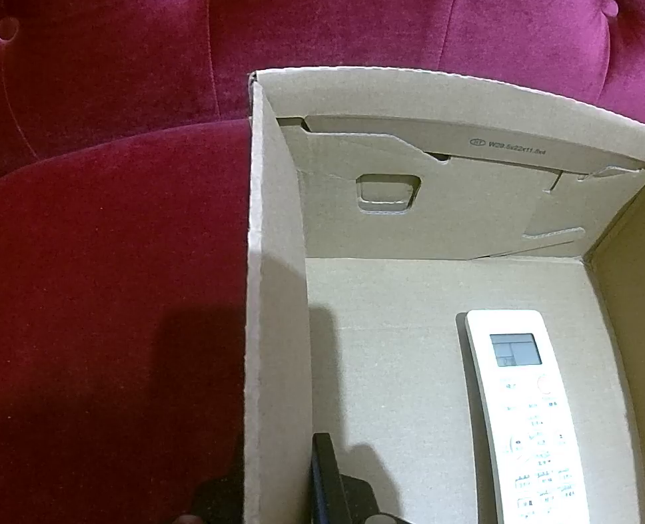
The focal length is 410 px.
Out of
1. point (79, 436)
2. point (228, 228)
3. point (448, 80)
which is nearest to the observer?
point (448, 80)

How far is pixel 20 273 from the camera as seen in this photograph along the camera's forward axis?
23.2 cm

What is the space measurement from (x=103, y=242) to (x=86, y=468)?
14.9 cm

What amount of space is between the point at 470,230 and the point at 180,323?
0.165m

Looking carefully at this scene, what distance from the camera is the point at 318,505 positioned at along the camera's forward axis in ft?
0.270

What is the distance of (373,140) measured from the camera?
0.168m

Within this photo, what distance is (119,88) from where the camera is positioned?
29.9cm

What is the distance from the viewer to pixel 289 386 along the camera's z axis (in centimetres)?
9.8

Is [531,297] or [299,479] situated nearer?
[299,479]

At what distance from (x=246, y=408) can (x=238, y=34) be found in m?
0.300

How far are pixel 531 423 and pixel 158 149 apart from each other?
1.049 feet

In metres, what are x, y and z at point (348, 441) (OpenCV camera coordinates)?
(0.013, 0.081, 0.175)

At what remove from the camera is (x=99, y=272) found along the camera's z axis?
232mm

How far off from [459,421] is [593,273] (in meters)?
0.149

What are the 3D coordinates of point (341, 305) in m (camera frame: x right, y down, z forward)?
(0.010, 0.023, 0.216)

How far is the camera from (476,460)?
0.558ft

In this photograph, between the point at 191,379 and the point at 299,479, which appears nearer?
the point at 299,479

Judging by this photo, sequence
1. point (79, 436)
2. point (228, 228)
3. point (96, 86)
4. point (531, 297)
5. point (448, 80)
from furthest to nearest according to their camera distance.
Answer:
point (96, 86), point (228, 228), point (531, 297), point (79, 436), point (448, 80)

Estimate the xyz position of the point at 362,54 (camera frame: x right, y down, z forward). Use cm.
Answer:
(3.6, -16.9, 30.4)

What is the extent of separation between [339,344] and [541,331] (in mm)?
109

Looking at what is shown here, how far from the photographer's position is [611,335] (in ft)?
0.696

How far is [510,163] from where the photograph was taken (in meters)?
0.178

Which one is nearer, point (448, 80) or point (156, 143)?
point (448, 80)
